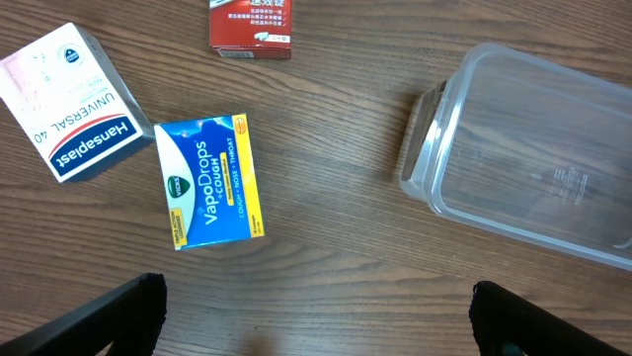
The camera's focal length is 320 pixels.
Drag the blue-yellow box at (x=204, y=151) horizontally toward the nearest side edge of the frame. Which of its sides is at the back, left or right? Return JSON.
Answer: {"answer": "right"}
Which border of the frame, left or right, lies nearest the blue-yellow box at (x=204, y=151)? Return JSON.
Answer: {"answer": "left"}
